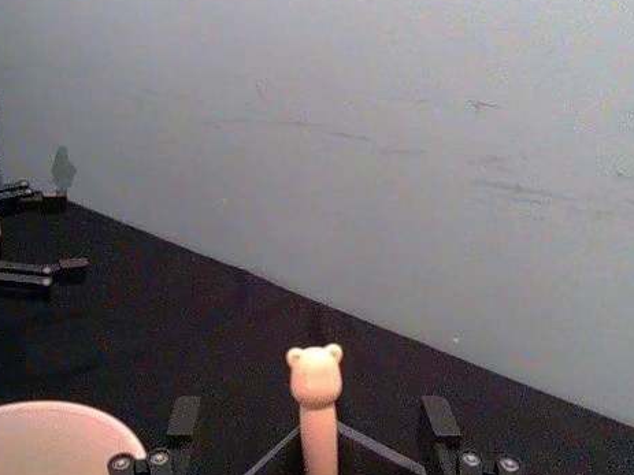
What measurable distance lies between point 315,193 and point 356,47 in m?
0.145

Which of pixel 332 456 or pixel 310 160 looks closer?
pixel 332 456

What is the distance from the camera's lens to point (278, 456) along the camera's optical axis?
0.203 metres

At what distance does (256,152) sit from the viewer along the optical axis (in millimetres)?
573

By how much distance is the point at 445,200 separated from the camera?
46.6cm

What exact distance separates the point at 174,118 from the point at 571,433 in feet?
1.675

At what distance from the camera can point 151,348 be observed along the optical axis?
0.471 meters

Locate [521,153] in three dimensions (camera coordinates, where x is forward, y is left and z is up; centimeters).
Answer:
(42.1, -15.5, 6.4)

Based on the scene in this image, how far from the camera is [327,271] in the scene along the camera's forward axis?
0.560m

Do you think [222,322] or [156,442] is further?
[222,322]

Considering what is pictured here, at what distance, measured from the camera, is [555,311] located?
438mm

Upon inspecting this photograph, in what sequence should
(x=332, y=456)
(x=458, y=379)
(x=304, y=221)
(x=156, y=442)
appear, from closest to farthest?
(x=332, y=456), (x=156, y=442), (x=458, y=379), (x=304, y=221)

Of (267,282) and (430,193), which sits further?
(267,282)

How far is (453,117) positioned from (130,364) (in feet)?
1.107

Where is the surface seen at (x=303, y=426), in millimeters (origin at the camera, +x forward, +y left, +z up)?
(203, 5, -72)

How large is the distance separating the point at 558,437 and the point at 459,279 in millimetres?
144

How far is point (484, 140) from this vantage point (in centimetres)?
43.4

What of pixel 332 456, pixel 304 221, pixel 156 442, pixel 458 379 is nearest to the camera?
pixel 332 456

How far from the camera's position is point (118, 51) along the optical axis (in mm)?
656

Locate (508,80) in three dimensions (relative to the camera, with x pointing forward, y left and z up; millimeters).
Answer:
(411, -143, 118)

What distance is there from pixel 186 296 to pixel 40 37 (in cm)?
46.9

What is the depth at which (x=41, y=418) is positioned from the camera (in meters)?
0.283

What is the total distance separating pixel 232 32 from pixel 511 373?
421mm
